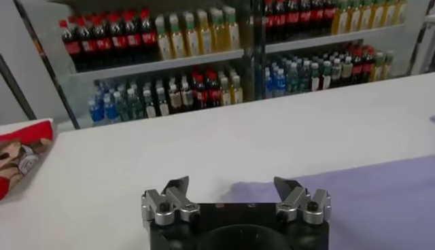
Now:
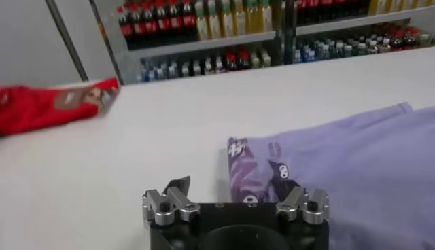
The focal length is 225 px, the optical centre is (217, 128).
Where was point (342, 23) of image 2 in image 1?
[309, 42]
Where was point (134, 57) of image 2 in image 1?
[84, 79]
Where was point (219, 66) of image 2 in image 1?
[185, 87]
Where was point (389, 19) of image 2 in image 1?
[350, 38]
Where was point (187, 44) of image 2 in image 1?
[147, 64]
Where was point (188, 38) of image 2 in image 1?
[149, 57]
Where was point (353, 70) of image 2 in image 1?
[356, 104]
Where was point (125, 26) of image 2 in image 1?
[71, 44]
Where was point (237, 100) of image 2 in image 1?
[225, 155]
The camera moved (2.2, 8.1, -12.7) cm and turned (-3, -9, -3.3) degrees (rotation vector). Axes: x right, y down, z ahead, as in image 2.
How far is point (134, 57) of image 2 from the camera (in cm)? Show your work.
In image 1: (84, 79)
Lens distortion: small
With the camera's turn undone = (84, 79) rotated by (3, 9, 3.3) degrees = (130, 64)
Parallax in y = 64 − 57 = 7 px, too small to triangulate
Estimated depth ≈ 131.8 cm
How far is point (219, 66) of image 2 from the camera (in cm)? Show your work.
In image 1: (185, 87)
Lens distortion: small
With the camera's turn undone = (185, 87) rotated by (3, 9, 3.3) degrees = (223, 74)
Parallax in y = 74 − 66 = 8 px, too small to triangulate
Estimated depth ≈ 136.0 cm
